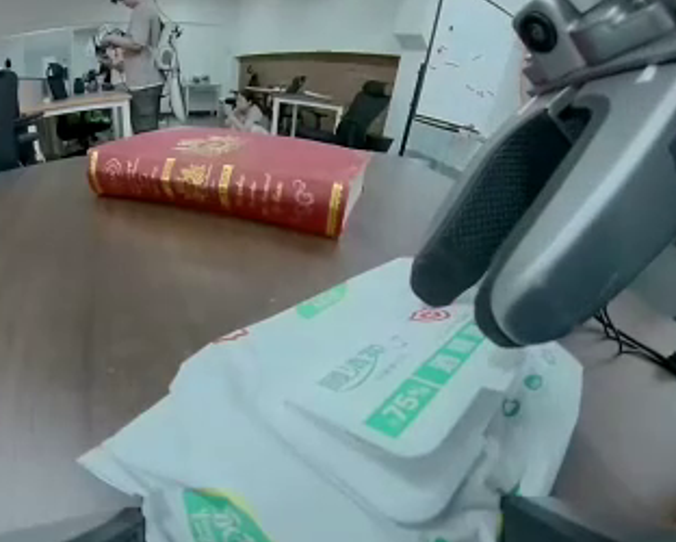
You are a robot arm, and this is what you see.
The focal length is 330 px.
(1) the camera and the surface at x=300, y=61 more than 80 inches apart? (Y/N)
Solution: Y
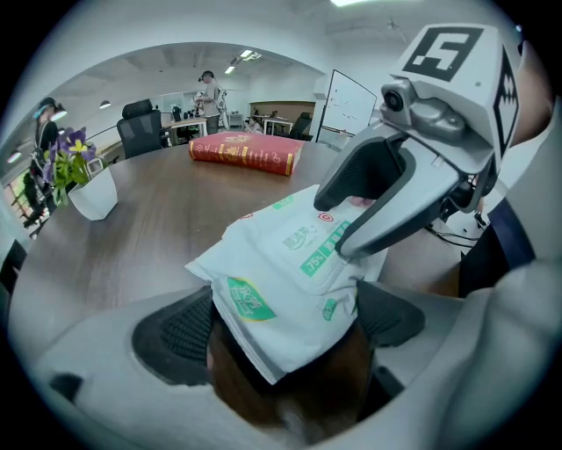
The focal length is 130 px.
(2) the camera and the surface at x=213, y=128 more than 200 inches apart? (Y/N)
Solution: N
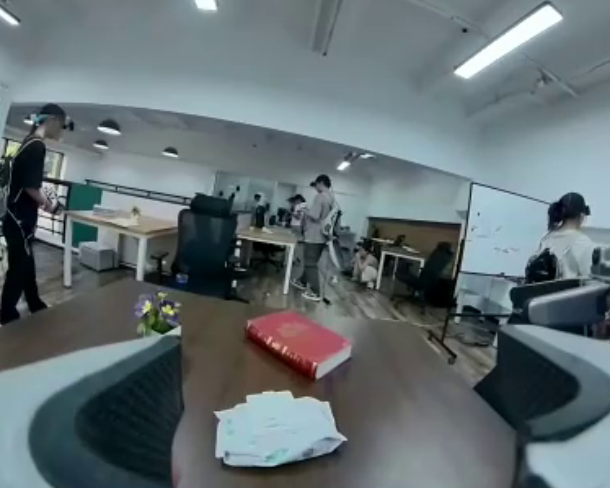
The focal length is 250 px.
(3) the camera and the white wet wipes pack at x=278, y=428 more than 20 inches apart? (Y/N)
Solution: N
